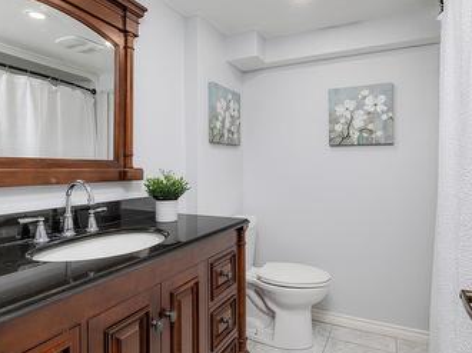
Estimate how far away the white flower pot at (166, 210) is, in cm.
162.7
